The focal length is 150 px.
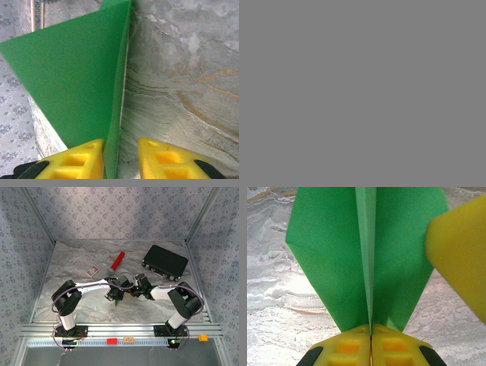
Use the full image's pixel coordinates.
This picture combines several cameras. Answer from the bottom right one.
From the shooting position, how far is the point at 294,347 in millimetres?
114

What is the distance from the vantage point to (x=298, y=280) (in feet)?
0.329

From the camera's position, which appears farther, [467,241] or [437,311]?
[437,311]

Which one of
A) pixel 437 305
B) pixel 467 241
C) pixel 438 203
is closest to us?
pixel 467 241

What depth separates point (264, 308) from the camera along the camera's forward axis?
0.104m

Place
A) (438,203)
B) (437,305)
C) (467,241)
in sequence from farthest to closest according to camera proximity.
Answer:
1. (437,305)
2. (438,203)
3. (467,241)

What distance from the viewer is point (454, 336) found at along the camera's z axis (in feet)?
0.391

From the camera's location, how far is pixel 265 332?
4.30 inches

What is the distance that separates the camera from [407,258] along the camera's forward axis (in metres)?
0.094

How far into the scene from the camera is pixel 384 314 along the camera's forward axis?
0.102 m

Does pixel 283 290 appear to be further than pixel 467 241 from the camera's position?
Yes

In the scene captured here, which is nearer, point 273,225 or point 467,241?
point 467,241

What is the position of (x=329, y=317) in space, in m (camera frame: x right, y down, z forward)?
(-0.029, 0.030, 0.109)

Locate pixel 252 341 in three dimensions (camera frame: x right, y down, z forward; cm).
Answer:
(-8.8, 4.9, 11.1)

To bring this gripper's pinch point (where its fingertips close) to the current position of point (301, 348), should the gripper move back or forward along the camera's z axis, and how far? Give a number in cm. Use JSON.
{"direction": "forward", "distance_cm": 2.2}

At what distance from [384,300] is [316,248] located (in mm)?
55

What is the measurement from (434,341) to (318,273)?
0.106 m

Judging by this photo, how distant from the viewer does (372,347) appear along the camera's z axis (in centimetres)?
6.4

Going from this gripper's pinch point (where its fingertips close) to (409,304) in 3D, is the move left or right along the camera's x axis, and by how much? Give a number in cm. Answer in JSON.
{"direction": "right", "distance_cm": 2.8}

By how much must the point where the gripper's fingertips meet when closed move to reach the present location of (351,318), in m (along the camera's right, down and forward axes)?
(-0.013, -0.006, 0.010)

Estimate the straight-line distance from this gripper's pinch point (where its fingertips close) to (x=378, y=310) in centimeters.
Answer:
1.5

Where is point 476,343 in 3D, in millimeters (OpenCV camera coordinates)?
(91, 56, 122)

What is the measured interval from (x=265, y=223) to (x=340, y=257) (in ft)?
0.166

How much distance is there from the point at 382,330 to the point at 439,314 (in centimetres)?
5.9

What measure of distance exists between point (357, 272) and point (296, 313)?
0.182 ft

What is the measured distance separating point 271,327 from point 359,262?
0.083 m

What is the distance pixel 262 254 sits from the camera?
3.72 inches
